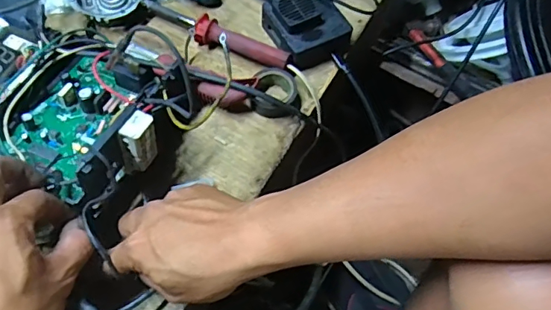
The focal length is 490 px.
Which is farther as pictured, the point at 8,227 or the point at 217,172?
the point at 217,172

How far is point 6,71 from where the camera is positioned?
0.488m

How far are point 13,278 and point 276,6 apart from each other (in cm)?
35.0

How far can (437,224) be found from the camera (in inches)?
9.74

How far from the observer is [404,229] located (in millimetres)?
259

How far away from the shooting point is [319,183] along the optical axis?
30.2 cm

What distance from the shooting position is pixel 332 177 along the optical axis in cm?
29.8

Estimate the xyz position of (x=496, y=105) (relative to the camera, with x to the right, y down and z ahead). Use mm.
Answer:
(108, -24, 239)

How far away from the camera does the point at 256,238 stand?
1.014ft

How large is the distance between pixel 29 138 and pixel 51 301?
0.186 m

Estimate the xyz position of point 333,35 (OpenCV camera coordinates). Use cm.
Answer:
(6.1, -12.6, 51.2)

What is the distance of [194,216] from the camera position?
1.131 feet

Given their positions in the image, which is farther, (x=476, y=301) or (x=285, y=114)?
(x=285, y=114)

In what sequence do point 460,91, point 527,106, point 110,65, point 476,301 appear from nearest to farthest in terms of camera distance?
point 527,106
point 476,301
point 110,65
point 460,91

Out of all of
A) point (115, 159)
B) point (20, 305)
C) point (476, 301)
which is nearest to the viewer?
point (476, 301)

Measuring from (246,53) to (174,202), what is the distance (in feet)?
0.701

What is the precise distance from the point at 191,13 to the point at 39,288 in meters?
0.359

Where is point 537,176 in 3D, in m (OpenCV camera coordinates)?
(0.115, 0.009, 0.216)

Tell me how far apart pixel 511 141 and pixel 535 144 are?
1.1cm

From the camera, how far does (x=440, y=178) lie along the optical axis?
0.245 metres

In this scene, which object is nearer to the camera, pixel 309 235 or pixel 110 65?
pixel 309 235

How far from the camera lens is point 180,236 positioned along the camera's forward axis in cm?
33.7

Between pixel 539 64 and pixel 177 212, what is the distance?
1.259 feet
